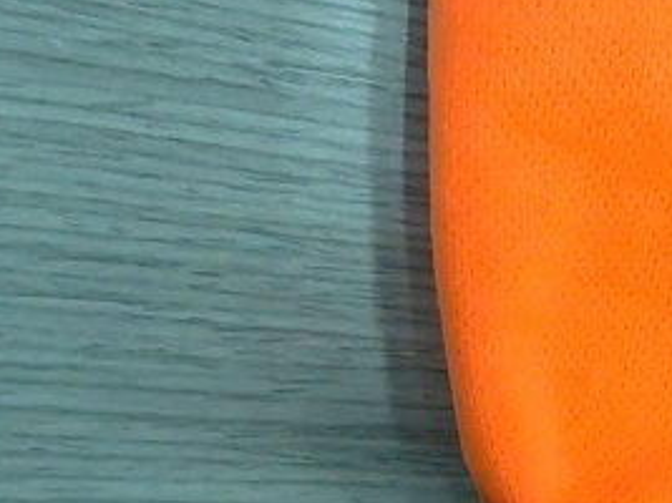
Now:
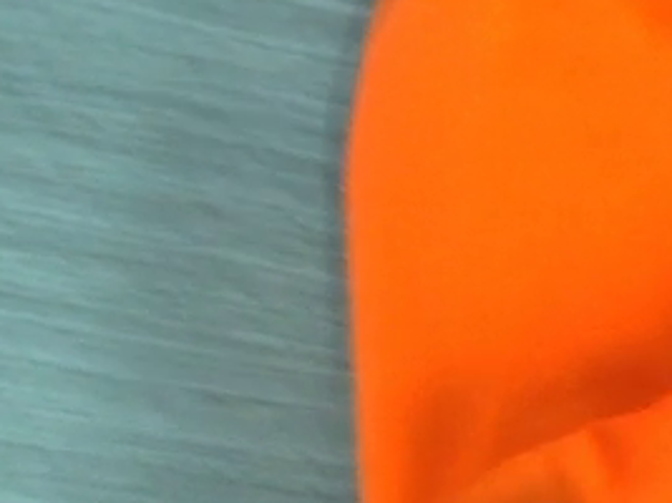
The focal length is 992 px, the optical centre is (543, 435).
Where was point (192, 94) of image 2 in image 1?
out of view
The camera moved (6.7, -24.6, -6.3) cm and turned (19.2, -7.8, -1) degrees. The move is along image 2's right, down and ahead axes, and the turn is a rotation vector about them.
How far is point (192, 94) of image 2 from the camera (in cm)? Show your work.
Same point in image 1: out of view, so can't triangulate
Estimated depth ≈ 20.0 cm
